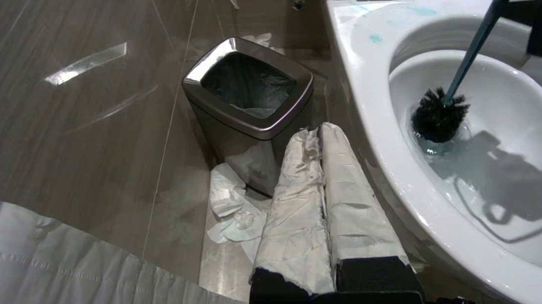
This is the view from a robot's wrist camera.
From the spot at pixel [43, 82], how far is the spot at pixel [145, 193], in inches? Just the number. 9.1
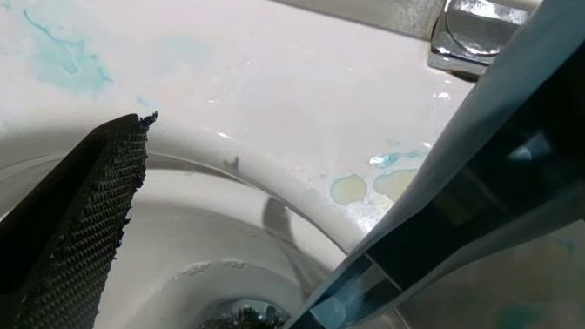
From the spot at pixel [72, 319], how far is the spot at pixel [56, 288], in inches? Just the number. 0.3
